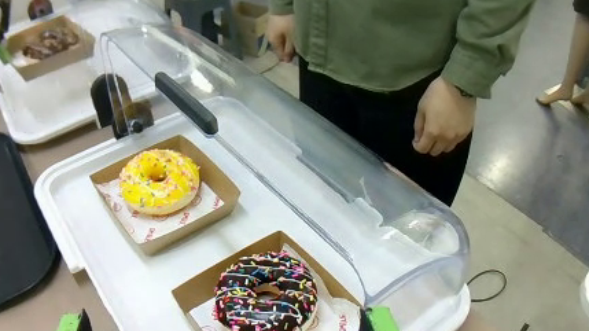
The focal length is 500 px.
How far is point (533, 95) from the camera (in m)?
2.085
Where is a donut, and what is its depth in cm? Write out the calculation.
Position in the image: (267, 291)
Edge pixels: (214, 298), (316, 298)
Span in pixels = 316 - 214 = 102 px
Actual span ≈ 9.1 cm
Distance = focal length × actual span / span in pixels = 500 × 9.1 / 102 = 44.6 cm
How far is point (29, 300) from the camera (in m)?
0.481
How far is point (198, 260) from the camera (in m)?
0.513
